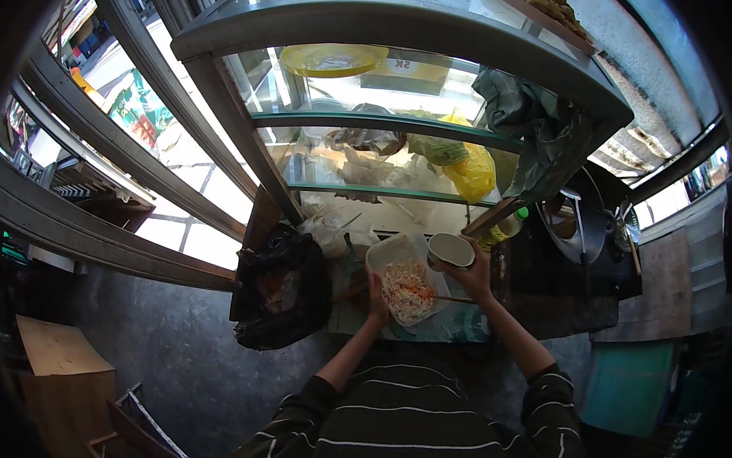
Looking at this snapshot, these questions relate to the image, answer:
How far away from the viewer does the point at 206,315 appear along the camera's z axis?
4.166 ft

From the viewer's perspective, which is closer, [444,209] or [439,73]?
[439,73]

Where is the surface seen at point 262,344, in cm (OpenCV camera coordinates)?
(-22.0, 24.2, 45.2)

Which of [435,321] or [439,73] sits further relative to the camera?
[435,321]

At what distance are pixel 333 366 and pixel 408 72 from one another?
2.016 feet

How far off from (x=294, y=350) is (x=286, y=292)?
0.951m

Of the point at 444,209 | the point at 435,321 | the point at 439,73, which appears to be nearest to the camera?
the point at 439,73

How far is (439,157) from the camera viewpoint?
45.2 centimetres

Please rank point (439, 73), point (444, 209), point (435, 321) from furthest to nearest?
point (444, 209), point (435, 321), point (439, 73)

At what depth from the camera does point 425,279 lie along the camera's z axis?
1.915ft

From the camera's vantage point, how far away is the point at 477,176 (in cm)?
45.1

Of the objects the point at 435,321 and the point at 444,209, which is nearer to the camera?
the point at 435,321

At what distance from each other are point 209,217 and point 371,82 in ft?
1.505

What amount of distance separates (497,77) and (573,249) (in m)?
0.538

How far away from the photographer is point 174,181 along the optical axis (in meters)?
0.293

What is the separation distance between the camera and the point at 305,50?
14.38 inches

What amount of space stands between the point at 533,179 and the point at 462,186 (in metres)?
0.177

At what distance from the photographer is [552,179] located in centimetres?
22.7

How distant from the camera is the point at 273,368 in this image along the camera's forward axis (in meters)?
1.209

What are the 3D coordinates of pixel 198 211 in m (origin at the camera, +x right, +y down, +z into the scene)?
(-0.313, -0.035, 0.388)

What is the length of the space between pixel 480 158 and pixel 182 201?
23.85 inches

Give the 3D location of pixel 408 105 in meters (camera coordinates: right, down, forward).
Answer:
(0.107, -0.310, 0.566)

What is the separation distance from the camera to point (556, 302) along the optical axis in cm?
60.8
